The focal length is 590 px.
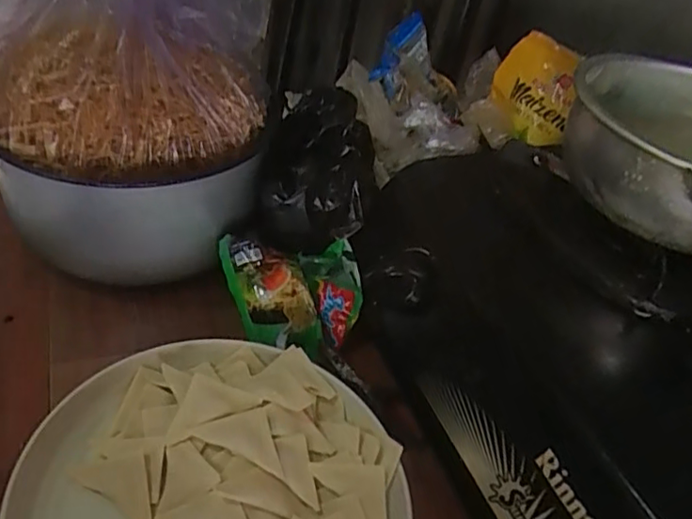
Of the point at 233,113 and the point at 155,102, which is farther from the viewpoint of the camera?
the point at 233,113

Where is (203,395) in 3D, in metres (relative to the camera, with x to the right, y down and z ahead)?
(-0.091, 0.086, 0.370)

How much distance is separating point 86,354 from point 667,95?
0.516m

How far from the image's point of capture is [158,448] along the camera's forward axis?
0.352m

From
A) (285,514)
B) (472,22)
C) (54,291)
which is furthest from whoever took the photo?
(472,22)

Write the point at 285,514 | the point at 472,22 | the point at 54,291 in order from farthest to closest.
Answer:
the point at 472,22 > the point at 54,291 > the point at 285,514

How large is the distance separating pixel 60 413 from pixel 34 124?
18.7 centimetres

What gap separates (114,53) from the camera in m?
0.368

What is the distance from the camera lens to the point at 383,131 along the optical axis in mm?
636

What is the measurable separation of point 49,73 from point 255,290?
19.9 centimetres

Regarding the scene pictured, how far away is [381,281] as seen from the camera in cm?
42.8

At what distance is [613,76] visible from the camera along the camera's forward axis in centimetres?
50.6

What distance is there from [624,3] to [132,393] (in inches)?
33.50

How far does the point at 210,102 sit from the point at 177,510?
27.4cm

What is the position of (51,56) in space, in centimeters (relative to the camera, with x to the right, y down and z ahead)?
(-19.7, -13.6, 38.5)

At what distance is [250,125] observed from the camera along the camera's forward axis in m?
0.460

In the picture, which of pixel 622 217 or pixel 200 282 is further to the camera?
pixel 200 282

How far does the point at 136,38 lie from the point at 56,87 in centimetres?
6.2

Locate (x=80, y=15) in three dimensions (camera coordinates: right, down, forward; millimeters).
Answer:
(-180, -165, 390)

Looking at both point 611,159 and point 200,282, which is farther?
point 200,282

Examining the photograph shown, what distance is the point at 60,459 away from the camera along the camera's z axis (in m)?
0.333

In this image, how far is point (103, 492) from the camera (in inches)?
13.19

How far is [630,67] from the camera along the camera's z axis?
50.7 centimetres
